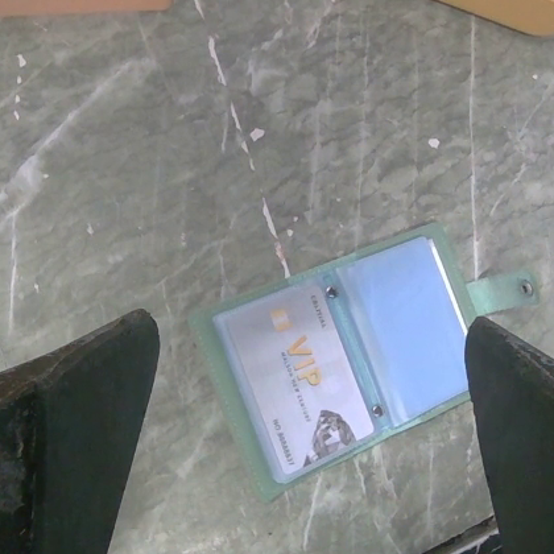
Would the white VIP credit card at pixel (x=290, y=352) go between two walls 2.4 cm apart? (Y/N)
N
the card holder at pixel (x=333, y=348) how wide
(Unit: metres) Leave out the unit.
0.102
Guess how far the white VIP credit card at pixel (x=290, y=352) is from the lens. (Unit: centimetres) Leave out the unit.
30.2
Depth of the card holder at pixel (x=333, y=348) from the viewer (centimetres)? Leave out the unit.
31.0
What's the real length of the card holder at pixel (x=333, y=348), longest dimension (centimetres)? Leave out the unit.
16.0
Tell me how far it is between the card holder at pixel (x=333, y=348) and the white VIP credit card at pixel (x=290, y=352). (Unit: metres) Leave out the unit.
0.024
